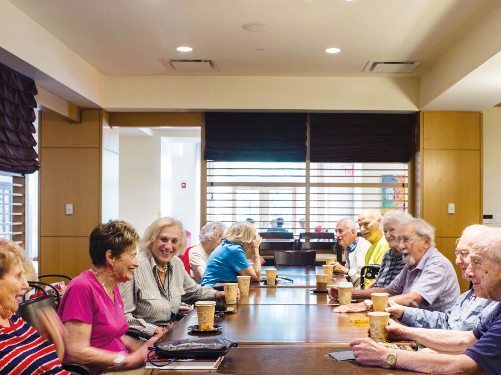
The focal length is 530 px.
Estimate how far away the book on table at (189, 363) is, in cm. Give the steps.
Endpoints: (145, 367), (221, 363)
Actual size ≈ 25.4 cm
Size in the image = √((221 - 145)² + (367 - 363)²) = 76 px
Distance = focal length · actual size / size in the image = 530 · 25.4 / 76 = 177.1 cm
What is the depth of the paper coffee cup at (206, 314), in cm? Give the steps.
Endpoints: (205, 300), (205, 331)
Actual size ≈ 13.4 cm
Size in the image = 331 - 300 = 31 px
Distance = focal length · actual size / size in the image = 530 · 13.4 / 31 = 229.1 cm
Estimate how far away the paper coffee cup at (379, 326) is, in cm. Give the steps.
Endpoints: (378, 311), (378, 342)
Actual size ≈ 12.0 cm
Size in the image = 342 - 311 = 31 px
Distance = focal length · actual size / size in the image = 530 · 12.0 / 31 = 205.2 cm
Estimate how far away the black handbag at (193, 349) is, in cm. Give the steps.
Endpoints: (150, 348), (235, 347)
Actual size ≈ 29.1 cm
Size in the image = √((235 - 150)² + (348 - 347)²) = 85 px
Distance = focal length · actual size / size in the image = 530 · 29.1 / 85 = 181.4 cm
